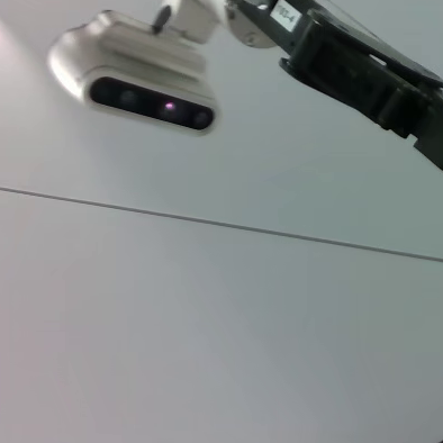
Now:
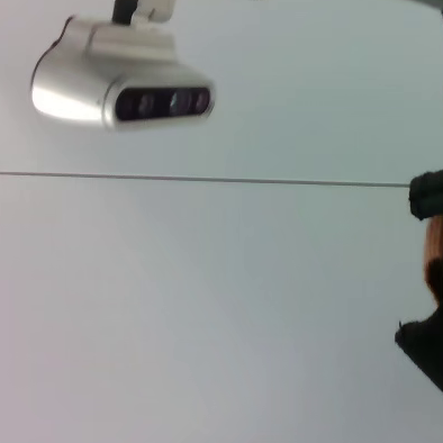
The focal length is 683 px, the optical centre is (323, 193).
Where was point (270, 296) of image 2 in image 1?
[307, 348]
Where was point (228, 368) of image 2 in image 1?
[258, 414]
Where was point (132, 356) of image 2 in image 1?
[166, 390]
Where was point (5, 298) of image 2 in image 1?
[53, 316]
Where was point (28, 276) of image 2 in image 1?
[78, 297]
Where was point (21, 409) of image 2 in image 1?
[54, 427]
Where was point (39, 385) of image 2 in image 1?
[75, 405]
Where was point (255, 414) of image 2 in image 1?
out of view
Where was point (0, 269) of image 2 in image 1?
[53, 287]
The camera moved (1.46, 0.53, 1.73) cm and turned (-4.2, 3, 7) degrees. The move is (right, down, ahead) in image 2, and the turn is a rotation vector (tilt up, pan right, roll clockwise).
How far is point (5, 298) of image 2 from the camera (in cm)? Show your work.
Match in image 1: (53, 316)
Lens distortion: small
With the camera's turn undone = (53, 316) rotated by (4.2, -3, -7) degrees = (29, 301)
Disparity in x = 29 - 5 = 24 px
Pixels from centre = 29 - 323 = -294 px
Depth = (focal length * move right - pixels from centre * move ahead) / disparity = (683 * 1.46 - (-294) * 1.73) / 24 = (997.18 - (-508.62)) / 24 = 1505.8 / 24 = 62.7 cm
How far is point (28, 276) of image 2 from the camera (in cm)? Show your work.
Match in image 1: (78, 297)
Lens distortion: small
With the camera's turn undone = (78, 297) rotated by (4.2, -3, -7) degrees = (51, 279)
Disparity in x = 51 - 28 = 23 px
Pixels from centre = 51 - 323 = -272 px
Depth = (focal length * move right - pixels from centre * move ahead) / disparity = (683 * 1.46 - (-272) * 1.73) / 23 = (997.18 - (-470.56)) / 23 = 1467.74 / 23 = 63.8 cm
